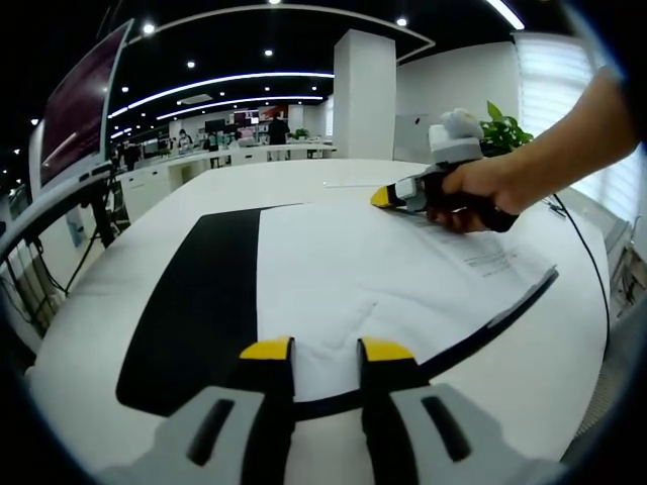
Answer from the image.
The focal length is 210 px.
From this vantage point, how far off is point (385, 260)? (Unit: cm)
about 19.6cm
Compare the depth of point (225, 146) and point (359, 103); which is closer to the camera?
point (359, 103)
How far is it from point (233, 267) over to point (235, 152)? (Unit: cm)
about 227.8cm
